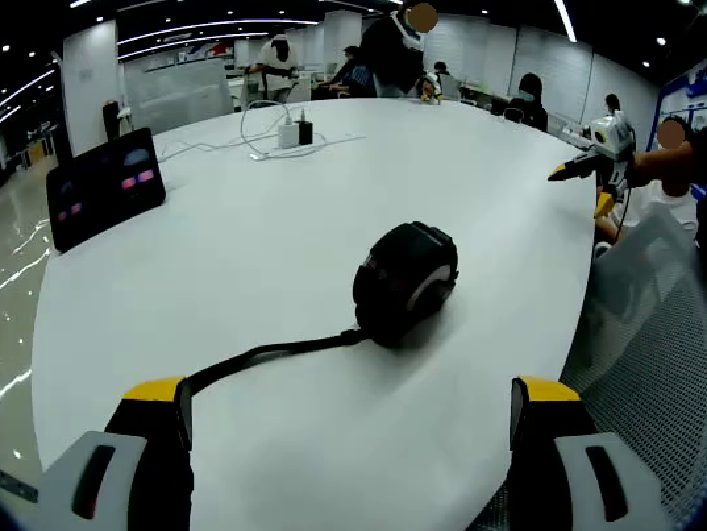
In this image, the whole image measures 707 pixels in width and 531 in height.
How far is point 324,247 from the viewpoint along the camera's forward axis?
31.6 cm

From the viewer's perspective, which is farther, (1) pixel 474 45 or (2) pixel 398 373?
(1) pixel 474 45

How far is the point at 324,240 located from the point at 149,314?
0.214 m

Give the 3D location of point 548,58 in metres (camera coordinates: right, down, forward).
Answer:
(3.629, -3.817, 3.118)

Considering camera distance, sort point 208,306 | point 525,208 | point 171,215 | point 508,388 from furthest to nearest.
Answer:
1. point 525,208
2. point 171,215
3. point 208,306
4. point 508,388

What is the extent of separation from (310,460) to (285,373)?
70 mm

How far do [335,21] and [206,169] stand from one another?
702.7 cm

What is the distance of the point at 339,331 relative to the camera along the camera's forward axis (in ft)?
0.757

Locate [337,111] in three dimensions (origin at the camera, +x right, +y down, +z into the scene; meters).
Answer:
(-0.063, -0.582, 0.941)

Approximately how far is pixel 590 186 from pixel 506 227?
2.042 ft

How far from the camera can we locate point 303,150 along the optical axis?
0.558 metres

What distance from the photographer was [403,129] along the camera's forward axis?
77.2 centimetres

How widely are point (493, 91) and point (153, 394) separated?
639.6cm

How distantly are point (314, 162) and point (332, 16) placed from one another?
7.098 metres

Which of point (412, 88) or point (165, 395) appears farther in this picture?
point (412, 88)

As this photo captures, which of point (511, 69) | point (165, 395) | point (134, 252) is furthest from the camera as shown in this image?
point (511, 69)

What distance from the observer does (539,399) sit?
76 mm

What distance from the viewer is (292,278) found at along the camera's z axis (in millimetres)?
275

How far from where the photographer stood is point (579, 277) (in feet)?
0.979

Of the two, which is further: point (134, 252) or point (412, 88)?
point (412, 88)

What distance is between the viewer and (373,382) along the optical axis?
0.196 meters

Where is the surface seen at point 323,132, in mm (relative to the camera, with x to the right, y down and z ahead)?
(-83, -357, 687)

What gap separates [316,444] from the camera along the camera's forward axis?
156 millimetres
